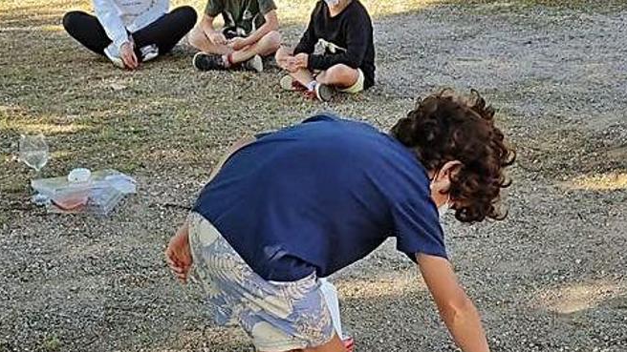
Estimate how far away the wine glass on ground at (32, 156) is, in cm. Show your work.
Edges: (38, 133), (38, 173)
Actual span ≈ 17.7 cm
Apparent span = 173 − 133 = 40 px
Focal length ≈ 1190 px
Distance = focal length × actual span / apparent span = 1190 × 17.7 / 40 = 526.6 cm
